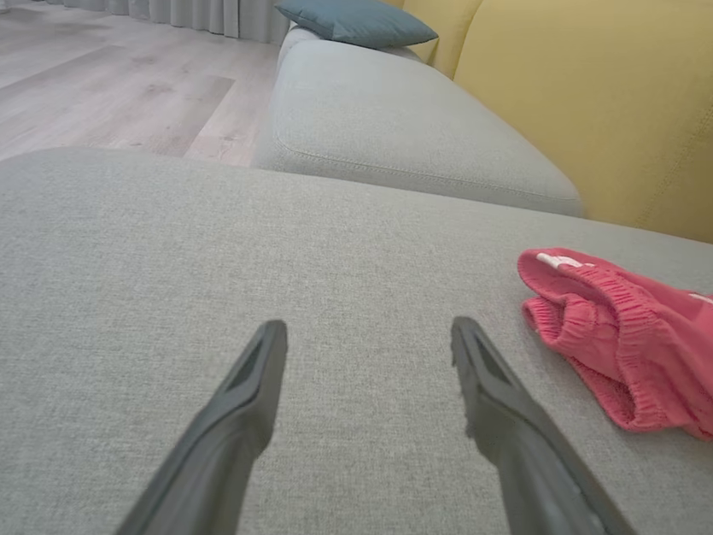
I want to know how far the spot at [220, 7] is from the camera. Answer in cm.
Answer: 325.9
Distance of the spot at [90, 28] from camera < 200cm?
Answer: No
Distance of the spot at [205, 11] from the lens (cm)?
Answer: 326.2
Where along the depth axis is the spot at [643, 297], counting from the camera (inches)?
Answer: 8.8
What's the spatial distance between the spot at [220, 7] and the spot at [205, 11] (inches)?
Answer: 4.8
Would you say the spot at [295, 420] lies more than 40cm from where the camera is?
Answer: No
